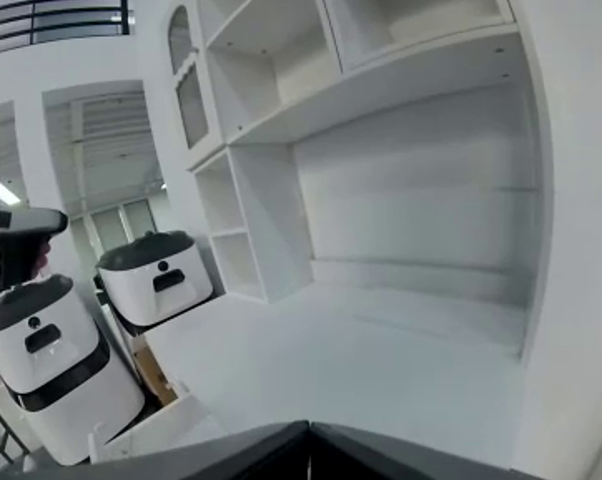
Q1. is the spot at pixel (416, 256) nearer to camera compared to the spot at pixel (499, 284)
A1. No

Q2. Order the spot at pixel (418, 190) and the spot at pixel (256, 261) by distance to the camera: which is closest?
A2. spot at pixel (418, 190)

Q3. Work out how far the spot at pixel (416, 256) is from the spot at pixel (303, 333). In inches, please.
A3. 14.9

Q4. In terms of distance to the camera, which is greater: the spot at pixel (423, 117) or the spot at pixel (125, 314)?
A4. spot at pixel (125, 314)

Q5. Give me the depth of the spot at pixel (303, 333). In inches, please.
A5. 22.9

